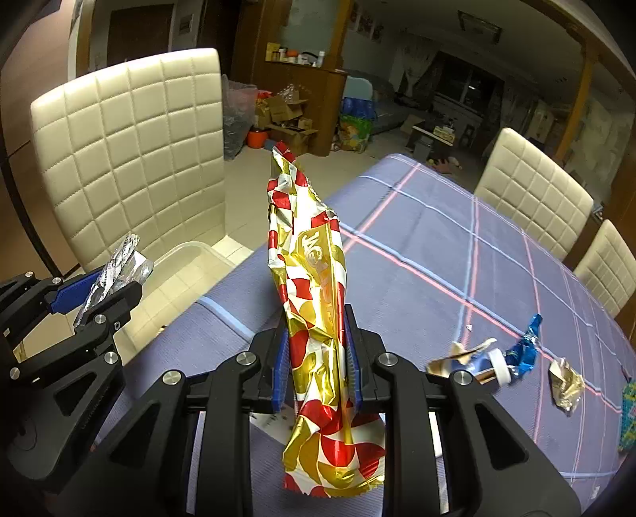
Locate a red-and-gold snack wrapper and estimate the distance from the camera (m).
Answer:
[313, 278], 0.124 m

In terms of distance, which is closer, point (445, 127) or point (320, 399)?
point (320, 399)

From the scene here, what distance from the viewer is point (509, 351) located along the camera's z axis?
0.603 ft

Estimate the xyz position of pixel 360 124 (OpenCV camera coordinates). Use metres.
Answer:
(0.453, -1.380, 2.304)

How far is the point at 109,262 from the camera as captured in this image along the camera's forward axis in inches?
4.50

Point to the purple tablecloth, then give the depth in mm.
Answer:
[456,259], 300 mm

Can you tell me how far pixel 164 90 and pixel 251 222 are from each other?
3.784 ft

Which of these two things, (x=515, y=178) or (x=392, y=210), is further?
(x=515, y=178)

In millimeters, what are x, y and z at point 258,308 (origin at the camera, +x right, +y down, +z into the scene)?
(-49, 44, 199)

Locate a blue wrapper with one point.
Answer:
[524, 351]

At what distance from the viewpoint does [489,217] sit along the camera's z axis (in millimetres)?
426

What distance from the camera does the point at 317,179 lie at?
6.317 ft

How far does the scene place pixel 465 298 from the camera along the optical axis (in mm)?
251

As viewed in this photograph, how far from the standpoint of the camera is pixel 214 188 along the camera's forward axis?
1.745ft

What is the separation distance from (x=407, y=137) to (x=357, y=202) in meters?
3.982

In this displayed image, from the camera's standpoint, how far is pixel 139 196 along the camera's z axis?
36.8 centimetres

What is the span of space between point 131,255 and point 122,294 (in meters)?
0.026

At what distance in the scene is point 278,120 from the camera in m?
2.001

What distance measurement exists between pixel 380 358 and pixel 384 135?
385.1 centimetres

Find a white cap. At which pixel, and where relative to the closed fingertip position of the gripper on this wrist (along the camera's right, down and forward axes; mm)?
[499, 368], offset (164, 66, 30)

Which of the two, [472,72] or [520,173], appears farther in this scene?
[472,72]
